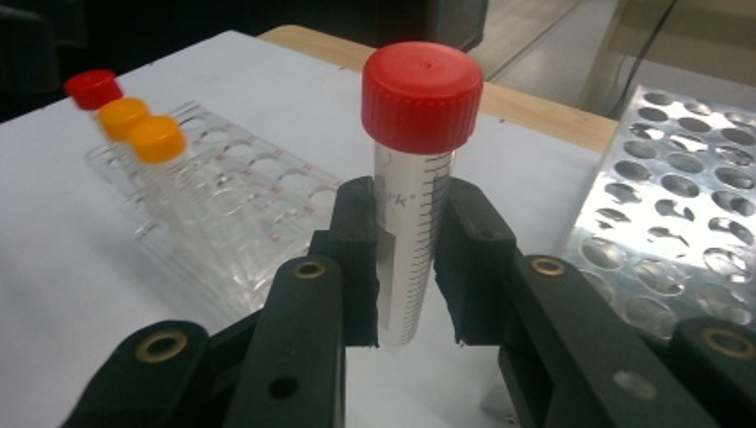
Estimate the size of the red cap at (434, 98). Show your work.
True size: about 2.0 cm
Endpoints: (362, 98), (478, 98)
Size in the image = 478 - 362 = 116 px
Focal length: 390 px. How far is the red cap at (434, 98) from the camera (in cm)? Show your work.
Depth = focal length * true size / size in the image = 390 * 2.0 / 116 = 6.7 cm
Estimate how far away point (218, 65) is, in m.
0.468
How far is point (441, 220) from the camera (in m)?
0.089
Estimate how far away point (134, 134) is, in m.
0.160
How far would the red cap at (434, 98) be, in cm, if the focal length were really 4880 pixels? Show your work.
Depth = focal length * true size / size in the image = 4880 * 2.0 / 116 = 84.1 cm
